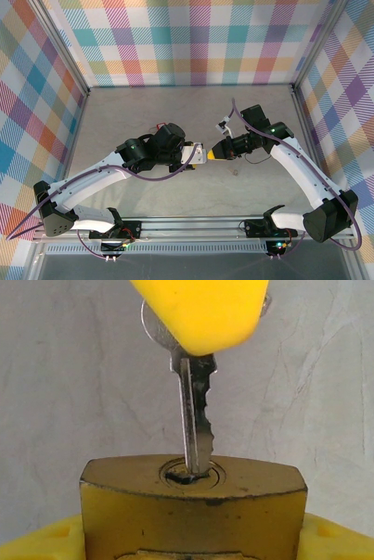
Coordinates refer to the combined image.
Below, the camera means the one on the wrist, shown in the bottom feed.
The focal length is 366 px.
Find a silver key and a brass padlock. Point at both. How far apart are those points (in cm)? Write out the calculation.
Silver key: pixel (196, 419), depth ≈ 7.7 cm
Brass padlock: pixel (192, 532), depth ≈ 7.0 cm
Difference across the image ≈ 2.2 cm
Depth difference = 7.7 - 7.0 = 0.7 cm
Total distance = sqrt(difference across the image^2 + depth difference^2) = sqrt(2.2^2 + 0.7^2) = 2.3 cm
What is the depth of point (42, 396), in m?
0.45
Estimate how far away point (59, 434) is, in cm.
42.6
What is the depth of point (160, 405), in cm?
38.0
